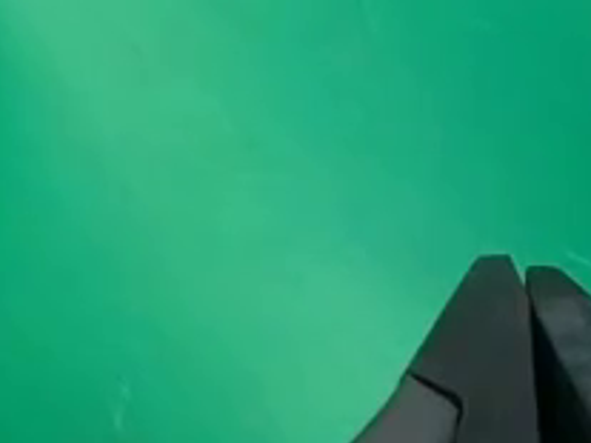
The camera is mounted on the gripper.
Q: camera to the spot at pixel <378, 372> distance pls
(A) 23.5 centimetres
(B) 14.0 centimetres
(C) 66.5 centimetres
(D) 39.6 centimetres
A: (D)
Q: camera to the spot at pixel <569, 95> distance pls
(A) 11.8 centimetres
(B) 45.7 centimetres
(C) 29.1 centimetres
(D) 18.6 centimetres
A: (B)
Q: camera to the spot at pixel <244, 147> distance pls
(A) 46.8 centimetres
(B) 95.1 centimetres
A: (A)
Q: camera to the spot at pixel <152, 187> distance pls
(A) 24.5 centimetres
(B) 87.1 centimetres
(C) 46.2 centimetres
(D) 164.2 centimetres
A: (C)
